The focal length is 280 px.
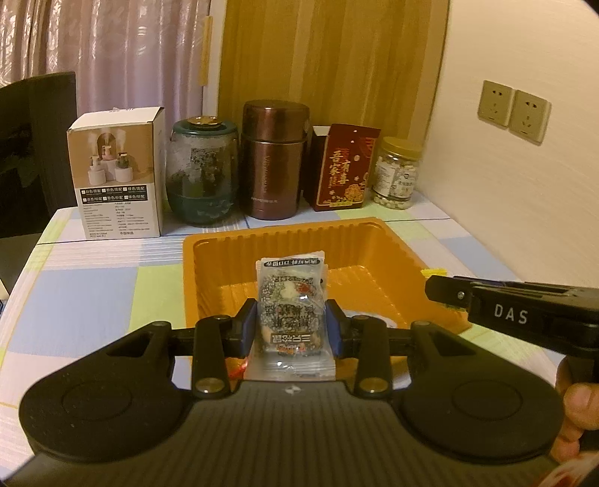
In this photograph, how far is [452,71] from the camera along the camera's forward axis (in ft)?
1.645

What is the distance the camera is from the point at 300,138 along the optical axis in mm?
441

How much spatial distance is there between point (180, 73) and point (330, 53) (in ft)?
2.918

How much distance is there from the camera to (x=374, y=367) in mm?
69

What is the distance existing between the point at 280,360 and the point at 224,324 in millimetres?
47

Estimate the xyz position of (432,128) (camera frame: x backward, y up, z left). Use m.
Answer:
(-0.606, 0.275, -0.355)

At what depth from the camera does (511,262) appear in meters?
0.438

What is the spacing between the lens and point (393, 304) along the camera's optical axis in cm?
34.5

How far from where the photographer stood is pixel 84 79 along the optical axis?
860 mm

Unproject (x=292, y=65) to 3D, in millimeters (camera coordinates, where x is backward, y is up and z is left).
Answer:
(-445, 314, 0)

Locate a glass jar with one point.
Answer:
(202, 172)

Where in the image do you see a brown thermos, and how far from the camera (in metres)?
(273, 161), 0.439 metres

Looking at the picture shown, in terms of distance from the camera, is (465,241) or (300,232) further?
(465,241)

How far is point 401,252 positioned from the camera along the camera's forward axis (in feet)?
1.127

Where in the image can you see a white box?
[118,172]

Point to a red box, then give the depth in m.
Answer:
(344,168), 0.494 m

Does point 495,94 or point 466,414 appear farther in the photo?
point 495,94

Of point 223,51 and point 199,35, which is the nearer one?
point 223,51

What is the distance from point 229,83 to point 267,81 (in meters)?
0.069

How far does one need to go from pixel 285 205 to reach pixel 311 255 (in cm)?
32.3

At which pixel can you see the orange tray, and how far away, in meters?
(210,243), 0.322 meters

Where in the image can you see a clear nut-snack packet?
(290, 296)

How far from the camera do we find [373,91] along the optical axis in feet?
1.710
